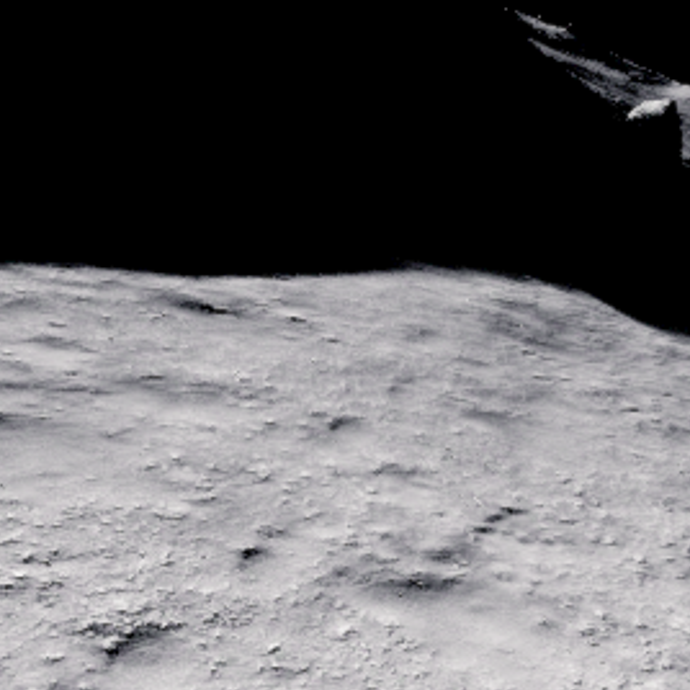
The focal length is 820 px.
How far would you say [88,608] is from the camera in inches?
235

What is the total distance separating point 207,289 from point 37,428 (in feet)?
15.3

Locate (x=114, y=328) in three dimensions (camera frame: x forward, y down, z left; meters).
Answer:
(10.35, -0.19, 2.69)

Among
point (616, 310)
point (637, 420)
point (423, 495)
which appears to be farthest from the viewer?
point (616, 310)

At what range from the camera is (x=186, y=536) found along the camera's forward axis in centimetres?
696

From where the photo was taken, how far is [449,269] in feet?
57.6

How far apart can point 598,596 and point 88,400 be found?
5316 millimetres

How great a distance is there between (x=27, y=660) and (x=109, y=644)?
0.49m

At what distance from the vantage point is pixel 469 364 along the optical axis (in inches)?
484

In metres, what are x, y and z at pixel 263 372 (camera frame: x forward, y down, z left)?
(10.20, 0.34, 0.92)

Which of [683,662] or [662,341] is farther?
[662,341]

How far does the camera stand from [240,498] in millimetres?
7621

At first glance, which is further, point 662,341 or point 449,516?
point 662,341

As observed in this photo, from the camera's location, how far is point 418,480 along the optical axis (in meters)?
8.63

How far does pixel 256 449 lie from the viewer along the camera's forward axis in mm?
8472

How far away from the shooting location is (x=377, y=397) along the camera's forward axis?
1025cm

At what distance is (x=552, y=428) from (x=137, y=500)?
18.7 feet

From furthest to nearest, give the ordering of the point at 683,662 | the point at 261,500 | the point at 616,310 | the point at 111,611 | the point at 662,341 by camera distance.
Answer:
1. the point at 616,310
2. the point at 662,341
3. the point at 261,500
4. the point at 683,662
5. the point at 111,611

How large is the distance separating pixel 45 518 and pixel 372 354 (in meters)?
5.61

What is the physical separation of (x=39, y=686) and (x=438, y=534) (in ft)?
12.2

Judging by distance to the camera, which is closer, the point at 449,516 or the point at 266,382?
the point at 449,516

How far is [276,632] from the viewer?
238 inches

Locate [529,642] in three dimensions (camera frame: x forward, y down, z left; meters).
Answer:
(6.45, 2.39, -1.49)
